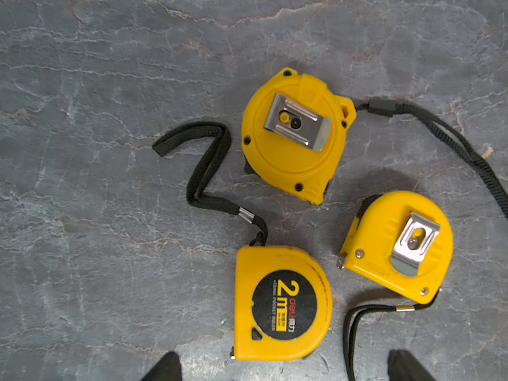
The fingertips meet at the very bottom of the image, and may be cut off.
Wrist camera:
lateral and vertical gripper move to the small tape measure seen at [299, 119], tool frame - 9mm to the right, 57mm up
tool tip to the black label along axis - 56mm
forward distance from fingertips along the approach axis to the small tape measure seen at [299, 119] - 96mm
